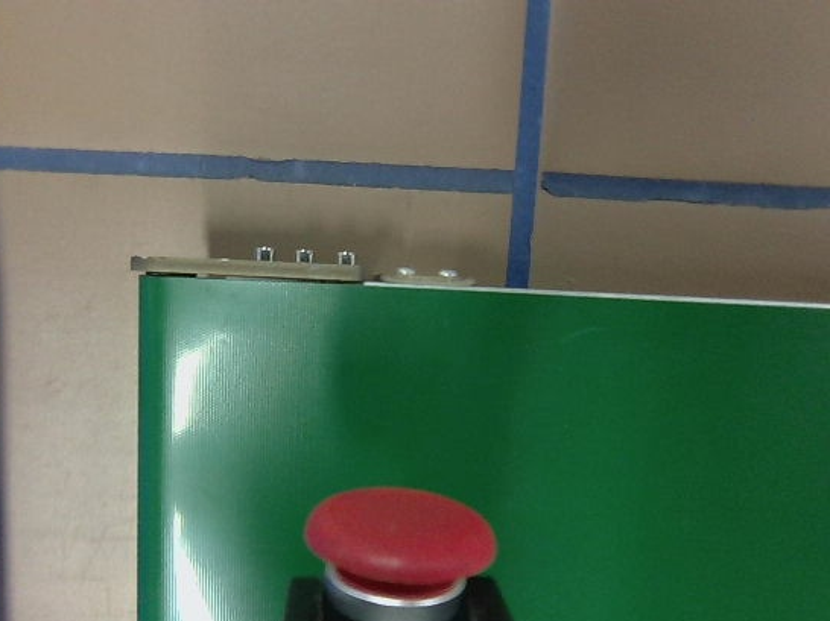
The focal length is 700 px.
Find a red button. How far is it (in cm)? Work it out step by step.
Location: (402, 542)
Edges: (305, 530), (494, 553)
Span in the image = √((494 - 305)² + (553 - 530)²) = 190 px
Actual span ≈ 4.1 cm
Distance from the camera = focal length × actual span / span in the image = 700 × 4.1 / 190 = 15.1 cm
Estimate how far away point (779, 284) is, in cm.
31.2
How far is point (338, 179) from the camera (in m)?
0.31
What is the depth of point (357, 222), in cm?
31.0
